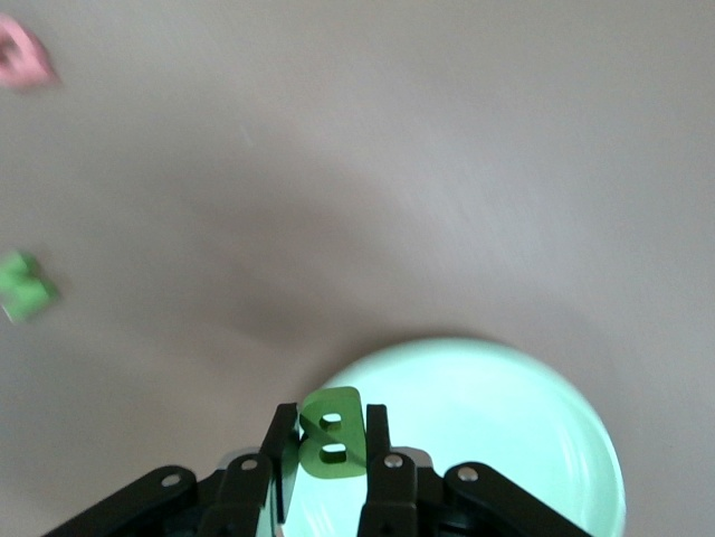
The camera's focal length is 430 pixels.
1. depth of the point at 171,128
24.4 cm.
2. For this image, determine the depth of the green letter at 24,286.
25.6 cm.
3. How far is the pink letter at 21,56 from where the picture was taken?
23.5 cm.
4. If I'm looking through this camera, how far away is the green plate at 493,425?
26.0 cm.
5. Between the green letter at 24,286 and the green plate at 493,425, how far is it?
29.4 cm.
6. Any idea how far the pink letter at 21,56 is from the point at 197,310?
16.7 cm.
